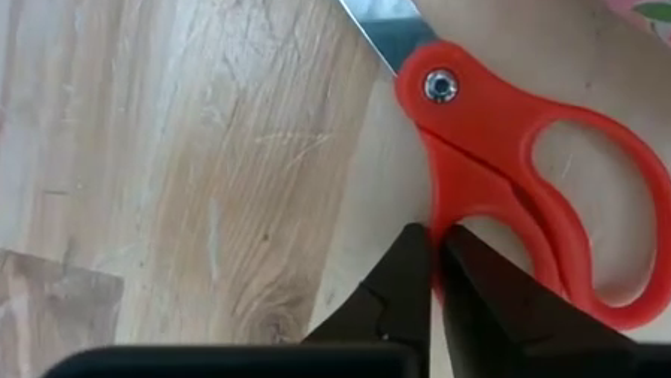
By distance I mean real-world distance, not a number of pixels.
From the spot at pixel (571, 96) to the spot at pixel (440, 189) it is 35 millimeters.
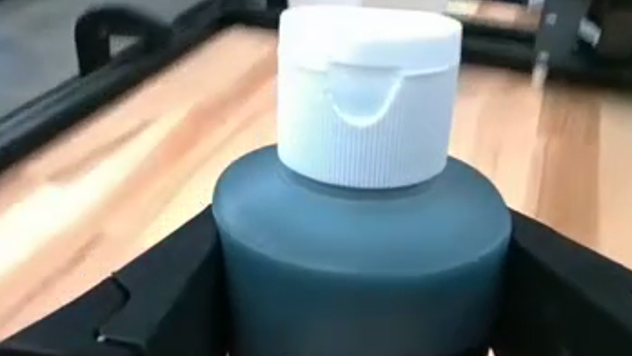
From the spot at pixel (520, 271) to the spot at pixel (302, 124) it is 38 millimeters.
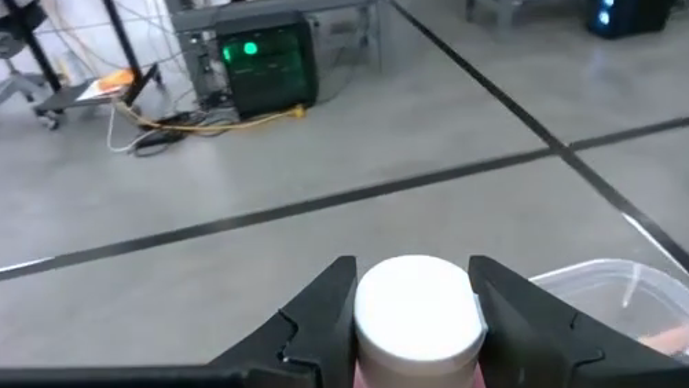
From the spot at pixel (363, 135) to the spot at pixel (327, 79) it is 855 millimeters.
